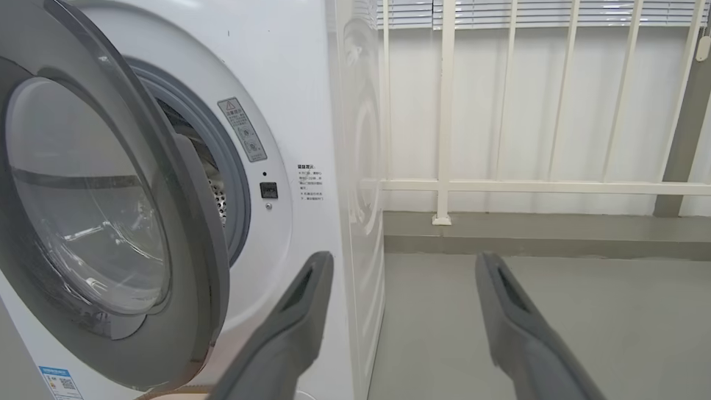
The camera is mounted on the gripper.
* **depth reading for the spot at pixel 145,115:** 31.3 cm
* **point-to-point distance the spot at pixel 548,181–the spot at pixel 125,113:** 136.1 cm
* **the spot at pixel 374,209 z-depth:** 77.7 cm
